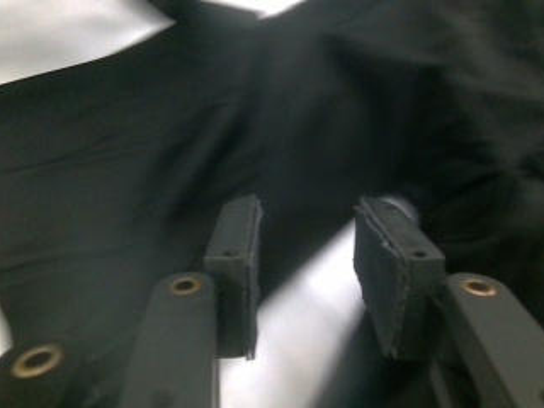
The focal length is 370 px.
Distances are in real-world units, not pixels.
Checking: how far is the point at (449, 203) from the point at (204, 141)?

about 11.7cm

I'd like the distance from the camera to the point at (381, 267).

about 8.1cm

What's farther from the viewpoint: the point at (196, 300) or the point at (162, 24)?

the point at (162, 24)

